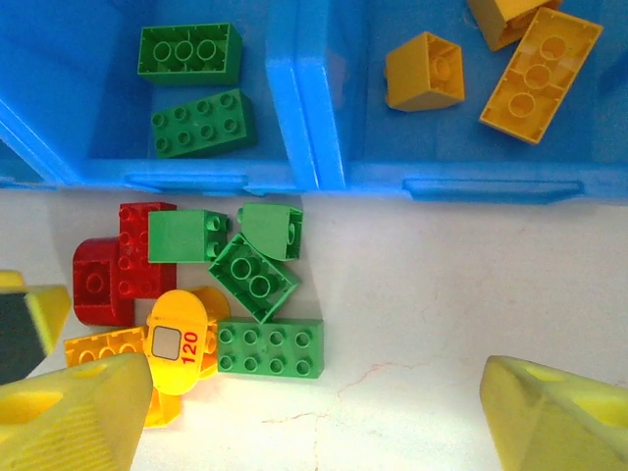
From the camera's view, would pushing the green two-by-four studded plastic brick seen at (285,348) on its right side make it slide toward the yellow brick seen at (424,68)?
no
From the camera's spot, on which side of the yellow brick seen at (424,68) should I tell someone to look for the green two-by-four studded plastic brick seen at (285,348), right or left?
left
